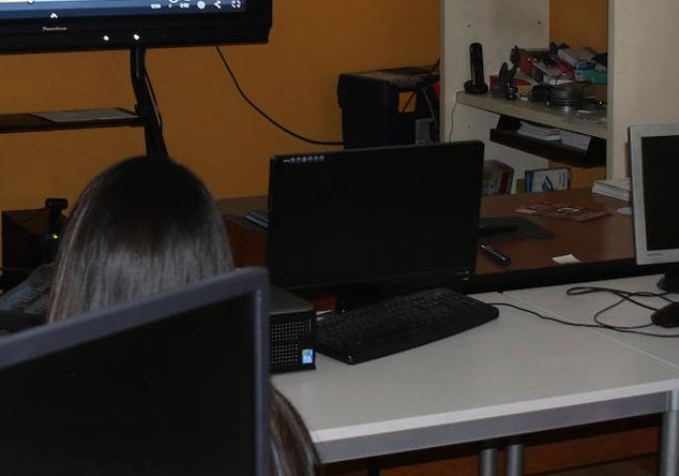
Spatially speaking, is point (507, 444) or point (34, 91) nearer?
point (507, 444)

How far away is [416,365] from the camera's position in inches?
104

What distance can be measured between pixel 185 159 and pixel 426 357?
246cm

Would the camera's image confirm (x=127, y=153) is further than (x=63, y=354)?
Yes

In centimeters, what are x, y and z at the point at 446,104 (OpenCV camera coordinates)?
(36, -46, 493)

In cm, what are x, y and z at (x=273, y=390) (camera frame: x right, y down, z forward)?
(-7, 17, 160)

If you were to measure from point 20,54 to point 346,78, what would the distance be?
1.17m

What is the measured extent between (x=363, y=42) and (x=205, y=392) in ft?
13.1

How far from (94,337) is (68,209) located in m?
3.33

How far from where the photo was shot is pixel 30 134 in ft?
15.5

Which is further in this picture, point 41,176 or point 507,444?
point 41,176

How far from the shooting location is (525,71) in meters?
4.81

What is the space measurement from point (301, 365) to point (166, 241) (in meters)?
1.10

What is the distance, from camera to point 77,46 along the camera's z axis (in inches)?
173

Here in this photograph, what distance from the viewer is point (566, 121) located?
447 centimetres

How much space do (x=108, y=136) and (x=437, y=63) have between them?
1296 mm

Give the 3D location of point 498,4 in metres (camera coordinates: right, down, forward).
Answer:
(0.55, -0.80, 4.95)

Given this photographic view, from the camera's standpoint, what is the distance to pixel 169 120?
4928 mm

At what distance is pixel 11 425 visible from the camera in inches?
46.3

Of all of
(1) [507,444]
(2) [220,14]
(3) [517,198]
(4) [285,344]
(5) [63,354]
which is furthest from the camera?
(2) [220,14]

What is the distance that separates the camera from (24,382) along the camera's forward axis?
118 centimetres

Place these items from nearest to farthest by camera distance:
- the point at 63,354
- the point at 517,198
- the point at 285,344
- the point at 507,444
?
the point at 63,354, the point at 285,344, the point at 507,444, the point at 517,198

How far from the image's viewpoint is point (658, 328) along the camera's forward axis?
2.93 m
